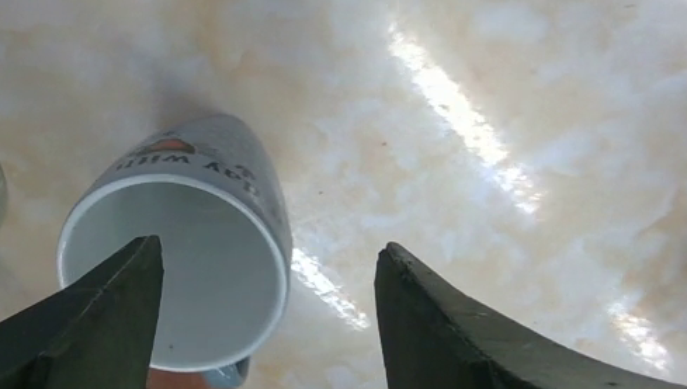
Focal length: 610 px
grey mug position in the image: <184, 250>
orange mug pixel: not in this picture
